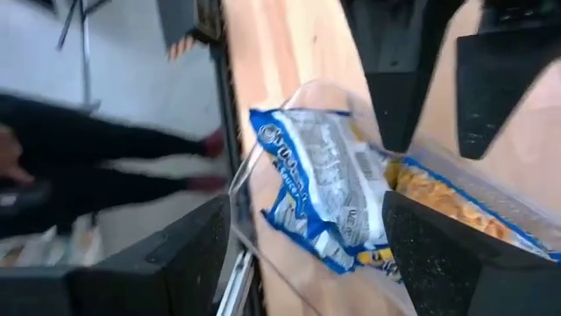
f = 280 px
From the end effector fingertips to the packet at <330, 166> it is 0.080 meters.
